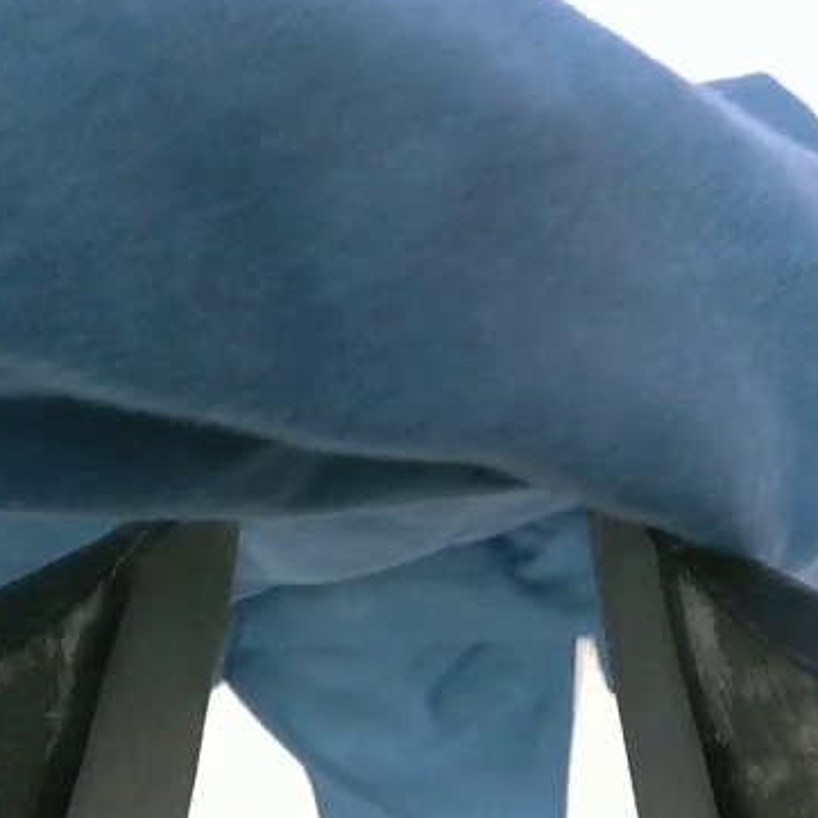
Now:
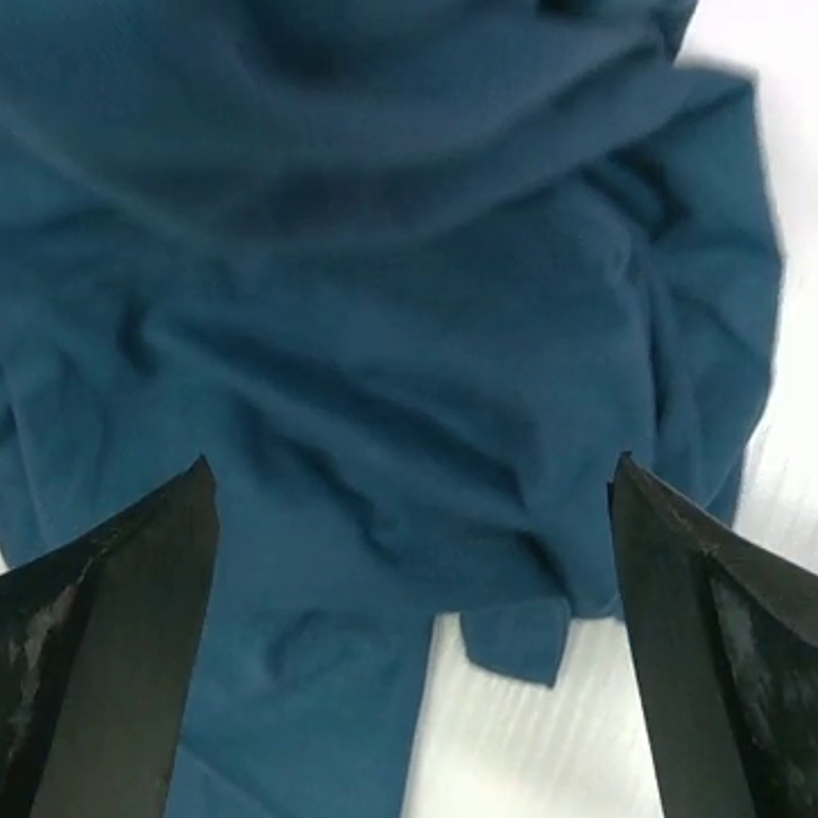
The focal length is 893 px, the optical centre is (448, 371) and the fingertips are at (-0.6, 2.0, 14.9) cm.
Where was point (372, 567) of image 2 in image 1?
[512, 598]
